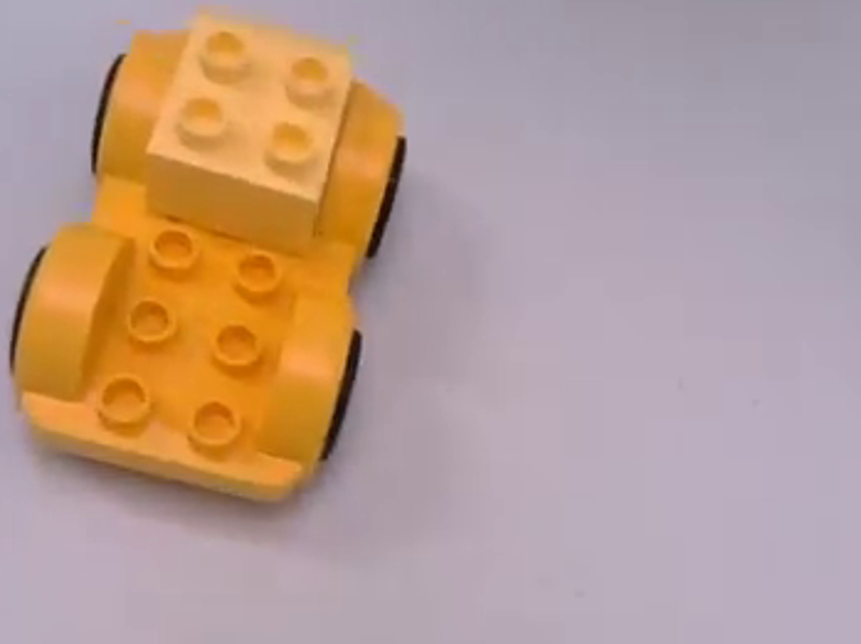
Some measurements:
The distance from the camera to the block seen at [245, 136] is eighteen centimetres.
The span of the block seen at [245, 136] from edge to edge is three centimetres.
